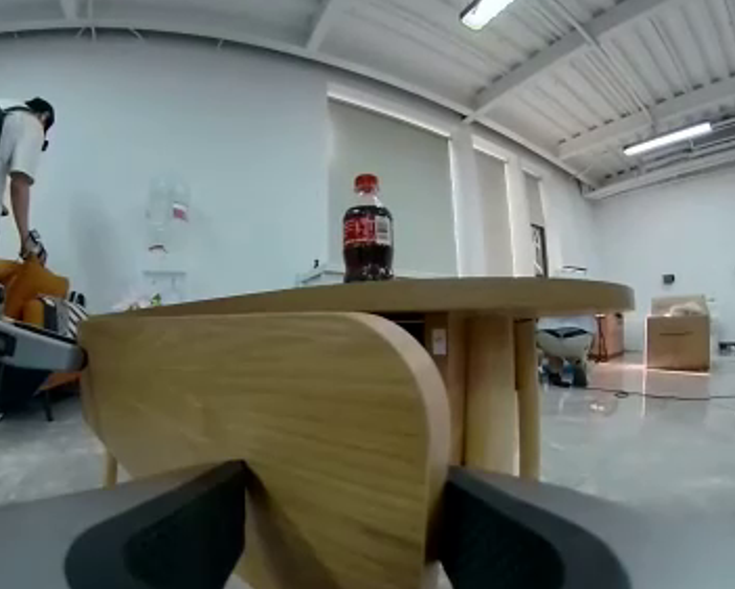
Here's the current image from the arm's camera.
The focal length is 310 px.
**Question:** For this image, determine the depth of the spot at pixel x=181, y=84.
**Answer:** Somewhere near 193cm.

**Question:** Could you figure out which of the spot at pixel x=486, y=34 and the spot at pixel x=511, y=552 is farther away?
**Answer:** The spot at pixel x=486, y=34.

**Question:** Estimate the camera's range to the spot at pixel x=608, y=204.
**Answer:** Looks like 450cm.

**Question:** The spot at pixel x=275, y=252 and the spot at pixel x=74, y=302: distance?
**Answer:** 135cm

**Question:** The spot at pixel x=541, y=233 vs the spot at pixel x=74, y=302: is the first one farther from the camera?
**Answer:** Yes.

